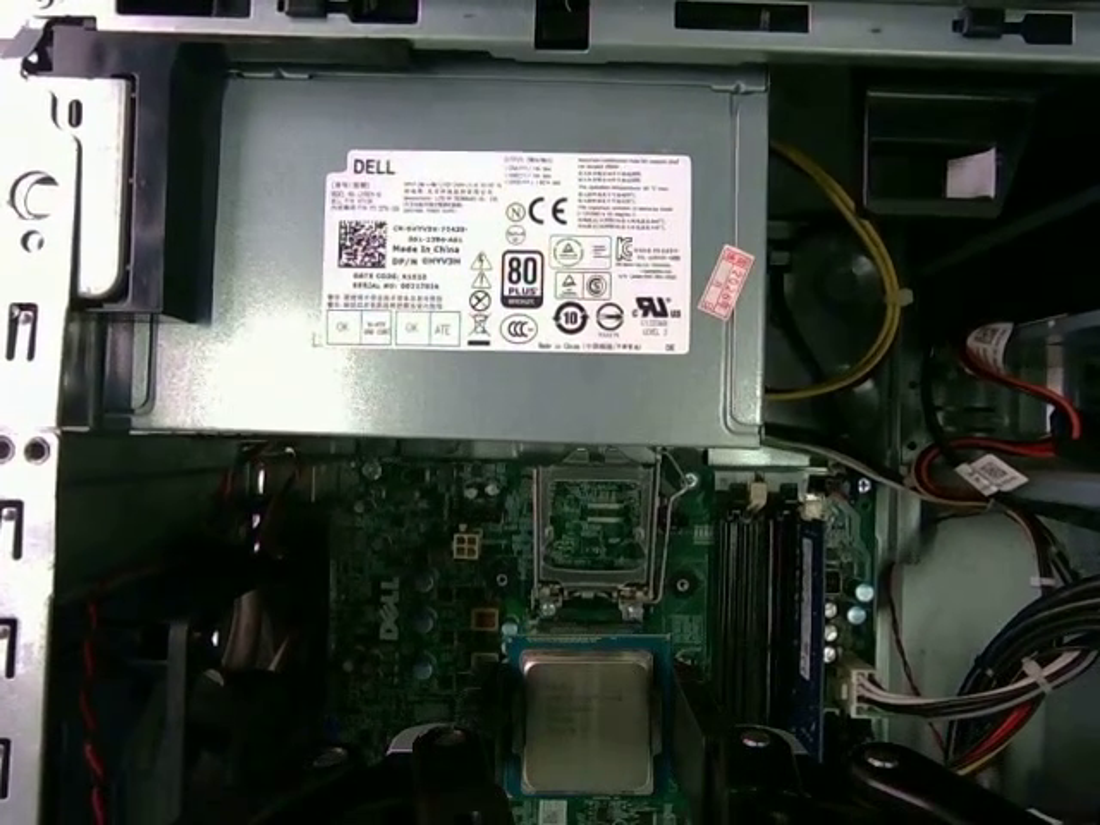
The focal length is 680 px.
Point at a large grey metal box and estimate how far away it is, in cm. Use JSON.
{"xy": [253, 368], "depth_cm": 14.3}
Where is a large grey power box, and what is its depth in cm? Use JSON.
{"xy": [468, 253], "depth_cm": 14.4}
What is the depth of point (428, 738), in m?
0.113
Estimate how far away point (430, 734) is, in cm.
10.9
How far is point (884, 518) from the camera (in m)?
0.293
